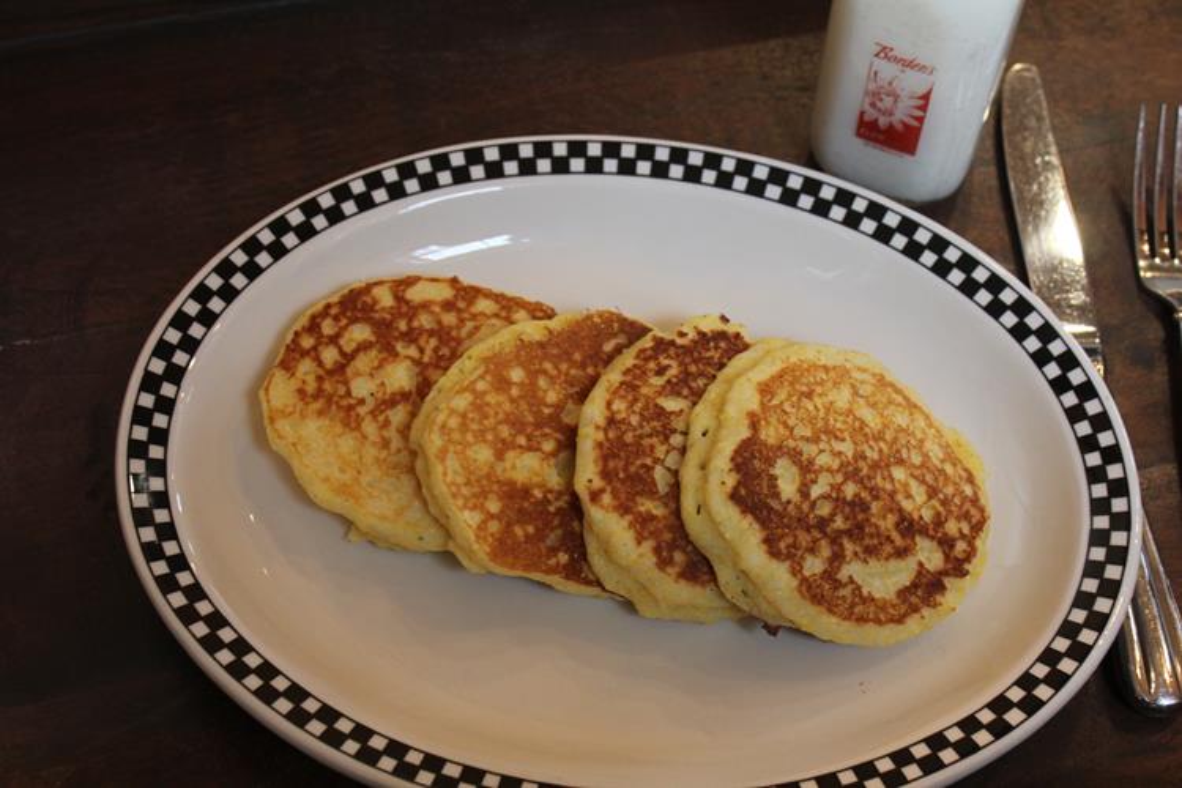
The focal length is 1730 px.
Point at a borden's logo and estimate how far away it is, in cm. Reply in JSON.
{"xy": [895, 100], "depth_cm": 56.0}
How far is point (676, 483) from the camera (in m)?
0.477
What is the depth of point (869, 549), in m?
0.474
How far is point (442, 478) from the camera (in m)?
0.475
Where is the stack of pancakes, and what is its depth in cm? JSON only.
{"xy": [632, 459], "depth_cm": 47.6}
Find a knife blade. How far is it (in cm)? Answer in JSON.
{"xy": [1045, 208], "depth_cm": 59.2}
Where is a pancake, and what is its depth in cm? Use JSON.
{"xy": [651, 468], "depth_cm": 47.7}
